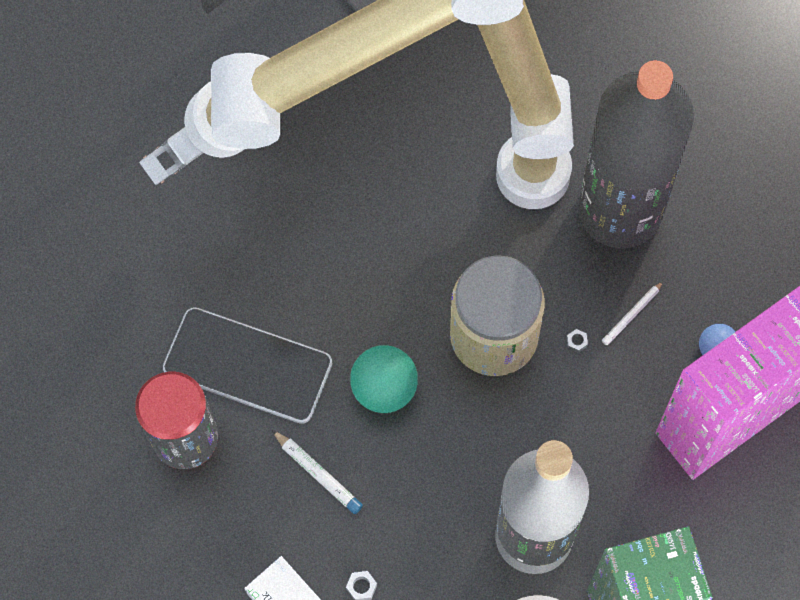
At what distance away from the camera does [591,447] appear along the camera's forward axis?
6.124 feet

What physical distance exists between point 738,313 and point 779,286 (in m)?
0.052

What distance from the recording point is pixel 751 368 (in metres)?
1.667

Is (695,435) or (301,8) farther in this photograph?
(301,8)

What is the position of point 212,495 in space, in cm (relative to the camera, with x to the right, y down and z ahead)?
(-18.5, 19.3, 185.5)

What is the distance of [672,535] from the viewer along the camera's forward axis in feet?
5.370

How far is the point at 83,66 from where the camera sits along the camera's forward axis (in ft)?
6.598

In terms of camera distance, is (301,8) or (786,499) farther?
(301,8)

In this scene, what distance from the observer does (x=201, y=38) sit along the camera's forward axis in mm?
2020

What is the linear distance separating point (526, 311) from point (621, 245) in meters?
0.190

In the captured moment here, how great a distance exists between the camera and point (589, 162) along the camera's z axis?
1824 millimetres

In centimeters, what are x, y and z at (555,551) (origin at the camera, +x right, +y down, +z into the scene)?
(14.3, 23.2, 173.7)

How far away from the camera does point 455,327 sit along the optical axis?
1.823 meters

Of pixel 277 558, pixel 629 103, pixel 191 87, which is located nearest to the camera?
pixel 629 103

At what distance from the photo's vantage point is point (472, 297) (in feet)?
5.874

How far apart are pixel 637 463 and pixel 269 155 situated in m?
0.499

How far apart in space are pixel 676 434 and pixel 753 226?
0.264 metres
